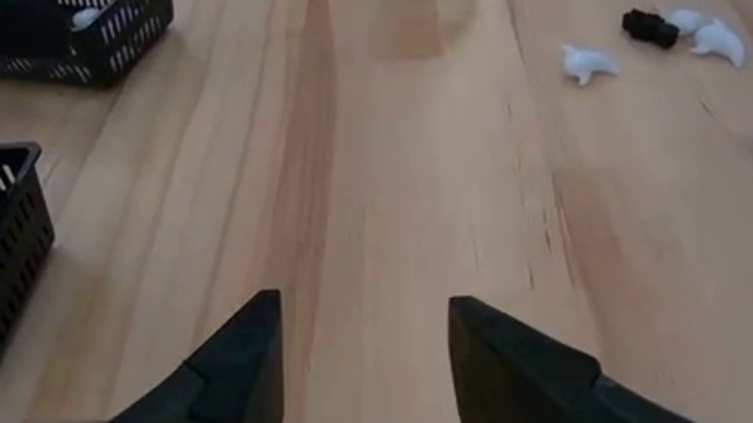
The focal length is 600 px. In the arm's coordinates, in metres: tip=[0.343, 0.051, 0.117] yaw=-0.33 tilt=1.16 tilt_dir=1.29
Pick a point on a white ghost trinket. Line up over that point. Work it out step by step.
White ghost trinket: at (585, 61)
Spot straight below the gripper: below the image
Offset right in the image ~ 0.120 m
Offset up in the image ~ 0.246 m
Image right, in the arm's axes = (cos(yaw), sin(yaw)) = (cos(-0.33), sin(-0.33)) = (0.946, -0.324)
Image up, in the arm's axes = (-sin(yaw), cos(yaw)) = (0.324, 0.946)
Move = offset right * image right + offset up * image up = 0.120 * (0.946, -0.324) + 0.246 * (0.324, 0.946) = (0.193, 0.194) m
New position = tip + move = (0.343, 0.051) + (0.193, 0.194) = (0.536, 0.245) m
Length of the move = sqrt(0.193**2 + 0.194**2) = 0.274 m
Lined up to begin with (within 0.02 m)? 0.274 >= 0.02, so no
